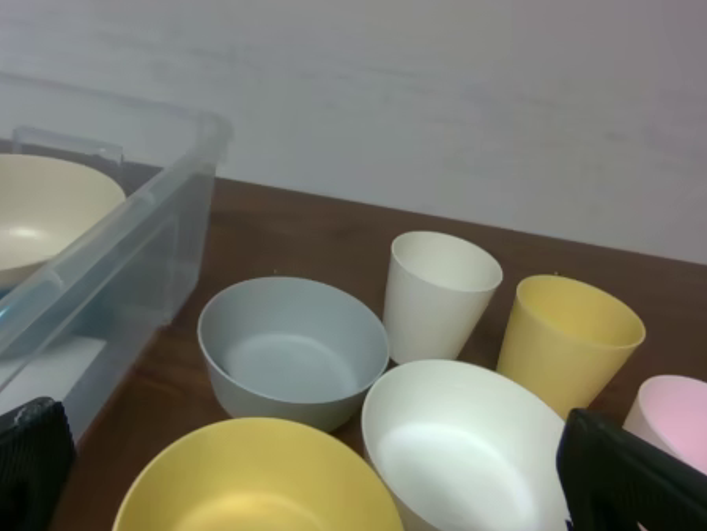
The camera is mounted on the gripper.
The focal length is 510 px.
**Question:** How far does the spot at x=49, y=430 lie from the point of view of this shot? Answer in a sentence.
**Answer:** From the viewpoint of this photo, the spot at x=49, y=430 is 85 millimeters away.

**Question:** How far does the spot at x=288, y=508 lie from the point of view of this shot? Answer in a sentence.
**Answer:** From the viewpoint of this photo, the spot at x=288, y=508 is 262 millimeters away.

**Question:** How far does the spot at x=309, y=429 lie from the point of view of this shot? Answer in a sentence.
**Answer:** From the viewpoint of this photo, the spot at x=309, y=429 is 251 millimeters away.

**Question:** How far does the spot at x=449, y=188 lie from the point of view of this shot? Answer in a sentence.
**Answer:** From the viewpoint of this photo, the spot at x=449, y=188 is 612 millimeters away.

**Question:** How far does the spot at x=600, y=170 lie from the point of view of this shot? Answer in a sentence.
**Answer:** From the viewpoint of this photo, the spot at x=600, y=170 is 597 millimeters away.

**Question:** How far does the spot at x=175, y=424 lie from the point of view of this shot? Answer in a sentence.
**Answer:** From the viewpoint of this photo, the spot at x=175, y=424 is 295 millimeters away.

